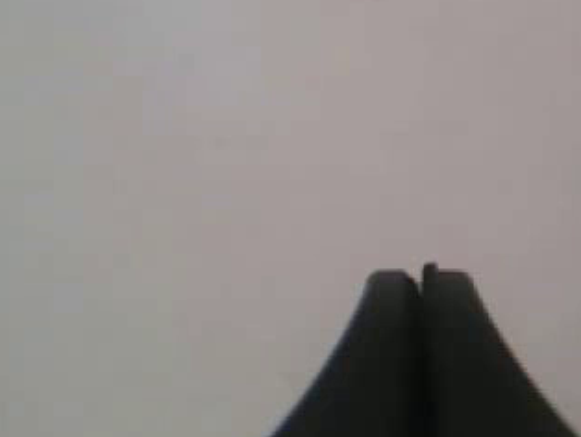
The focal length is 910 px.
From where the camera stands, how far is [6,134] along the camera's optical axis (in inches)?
12.32

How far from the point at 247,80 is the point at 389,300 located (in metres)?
0.206

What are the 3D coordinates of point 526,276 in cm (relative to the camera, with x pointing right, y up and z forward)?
(6.2, -1.6, 23.9)

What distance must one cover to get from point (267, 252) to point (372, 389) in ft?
0.573

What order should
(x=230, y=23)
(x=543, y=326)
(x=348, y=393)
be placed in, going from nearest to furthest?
(x=348, y=393) < (x=543, y=326) < (x=230, y=23)

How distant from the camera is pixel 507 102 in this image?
273mm

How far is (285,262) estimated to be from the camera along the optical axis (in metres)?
0.259

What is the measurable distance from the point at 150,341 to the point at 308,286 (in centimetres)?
4.3

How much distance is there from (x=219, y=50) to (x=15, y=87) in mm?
71

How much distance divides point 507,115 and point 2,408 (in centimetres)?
15.9

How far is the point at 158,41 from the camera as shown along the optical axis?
1.064ft

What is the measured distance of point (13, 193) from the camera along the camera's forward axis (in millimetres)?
297

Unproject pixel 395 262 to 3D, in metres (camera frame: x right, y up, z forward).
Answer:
(0.029, -0.012, 0.251)

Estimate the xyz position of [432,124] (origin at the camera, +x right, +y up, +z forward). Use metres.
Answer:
(0.043, 0.028, 0.275)

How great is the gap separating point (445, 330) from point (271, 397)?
0.145 metres

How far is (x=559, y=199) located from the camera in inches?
9.85

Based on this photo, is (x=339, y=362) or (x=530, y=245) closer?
(x=339, y=362)

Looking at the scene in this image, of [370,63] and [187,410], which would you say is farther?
[370,63]

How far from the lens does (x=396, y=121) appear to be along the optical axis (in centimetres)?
27.9

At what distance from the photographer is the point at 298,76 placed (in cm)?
29.9

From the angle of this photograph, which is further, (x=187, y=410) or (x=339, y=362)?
(x=187, y=410)

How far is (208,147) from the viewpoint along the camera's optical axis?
0.290 meters

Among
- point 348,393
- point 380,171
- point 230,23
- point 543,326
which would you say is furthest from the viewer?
point 230,23
